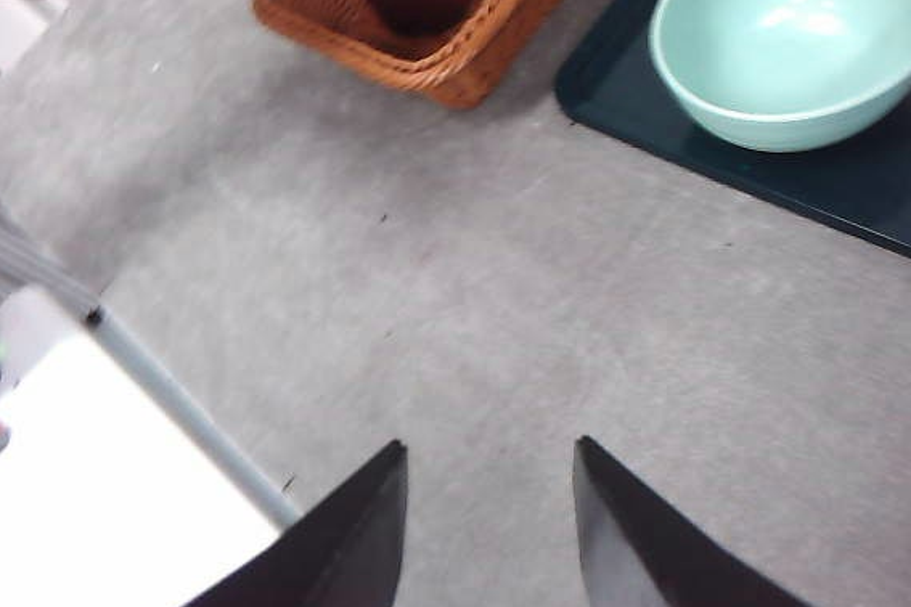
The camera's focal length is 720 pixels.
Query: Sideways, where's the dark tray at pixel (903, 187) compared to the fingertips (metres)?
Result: 0.184 metres to the right
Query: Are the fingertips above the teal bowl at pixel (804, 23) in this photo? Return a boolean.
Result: false
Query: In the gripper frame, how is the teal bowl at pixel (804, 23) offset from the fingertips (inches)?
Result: 6.4 inches to the right; 2.5 inches up; 11.5 inches forward
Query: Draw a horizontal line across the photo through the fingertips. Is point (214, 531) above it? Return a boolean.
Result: false
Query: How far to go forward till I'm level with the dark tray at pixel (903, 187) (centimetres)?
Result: 21.3 centimetres
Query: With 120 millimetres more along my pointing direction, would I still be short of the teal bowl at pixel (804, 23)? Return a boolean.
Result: true
